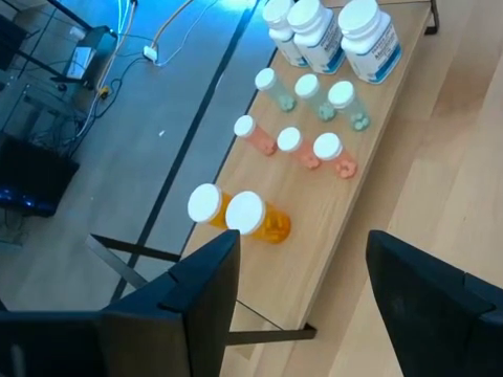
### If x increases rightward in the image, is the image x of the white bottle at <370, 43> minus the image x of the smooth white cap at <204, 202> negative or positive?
positive

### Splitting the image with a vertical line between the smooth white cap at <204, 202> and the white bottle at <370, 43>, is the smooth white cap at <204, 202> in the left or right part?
left

